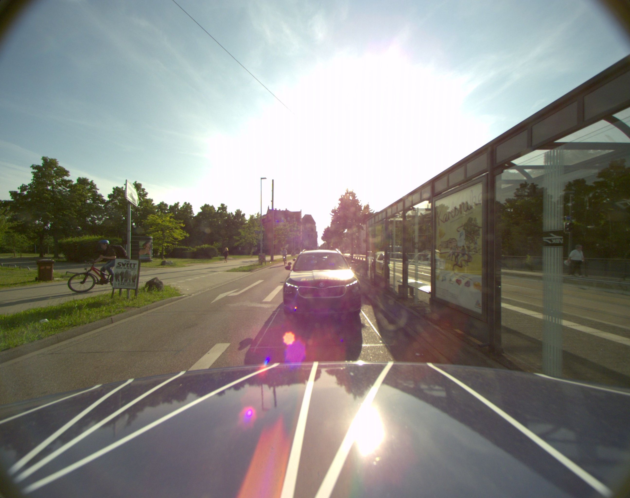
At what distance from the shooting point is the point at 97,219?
41.0 meters

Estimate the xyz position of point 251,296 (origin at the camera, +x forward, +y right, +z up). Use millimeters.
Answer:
(8305, -2416, -1669)

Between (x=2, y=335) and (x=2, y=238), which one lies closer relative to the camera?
(x=2, y=335)

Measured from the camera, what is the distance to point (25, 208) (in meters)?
27.2

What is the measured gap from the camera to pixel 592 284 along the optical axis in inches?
360

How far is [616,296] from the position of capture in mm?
8144

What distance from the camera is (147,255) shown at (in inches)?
853

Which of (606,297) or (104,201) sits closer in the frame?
(606,297)

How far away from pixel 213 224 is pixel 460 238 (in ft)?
203

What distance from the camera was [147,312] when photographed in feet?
19.7

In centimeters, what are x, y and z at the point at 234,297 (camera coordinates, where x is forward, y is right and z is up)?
(806, -297, -168)

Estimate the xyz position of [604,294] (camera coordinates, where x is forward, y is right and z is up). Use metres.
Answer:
(8.49, 11.07, -1.64)

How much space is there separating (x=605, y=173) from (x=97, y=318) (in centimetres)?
970

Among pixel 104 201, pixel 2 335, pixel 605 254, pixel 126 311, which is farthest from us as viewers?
pixel 104 201

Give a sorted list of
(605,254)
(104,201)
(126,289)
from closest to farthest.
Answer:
1. (126,289)
2. (605,254)
3. (104,201)

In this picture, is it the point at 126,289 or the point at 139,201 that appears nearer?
the point at 126,289

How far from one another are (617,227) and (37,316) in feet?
113

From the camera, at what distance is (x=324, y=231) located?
35638mm

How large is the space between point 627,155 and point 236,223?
61.6 meters

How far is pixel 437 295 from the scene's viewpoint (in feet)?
12.4

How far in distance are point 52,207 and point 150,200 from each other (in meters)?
13.7

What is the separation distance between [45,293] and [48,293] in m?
0.22

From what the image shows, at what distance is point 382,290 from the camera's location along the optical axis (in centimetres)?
702
